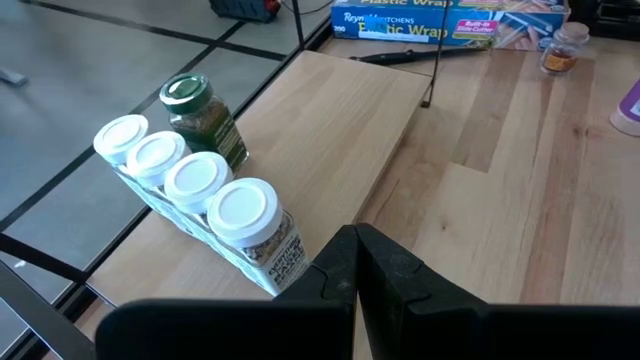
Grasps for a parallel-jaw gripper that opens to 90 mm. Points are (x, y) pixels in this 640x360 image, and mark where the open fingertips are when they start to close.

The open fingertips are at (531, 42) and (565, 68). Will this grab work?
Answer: No

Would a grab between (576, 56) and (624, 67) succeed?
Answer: No

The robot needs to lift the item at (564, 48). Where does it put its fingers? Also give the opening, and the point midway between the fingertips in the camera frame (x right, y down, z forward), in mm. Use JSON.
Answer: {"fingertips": [[539, 46], [587, 56]], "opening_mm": 60, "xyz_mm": [331, -180, 440]}

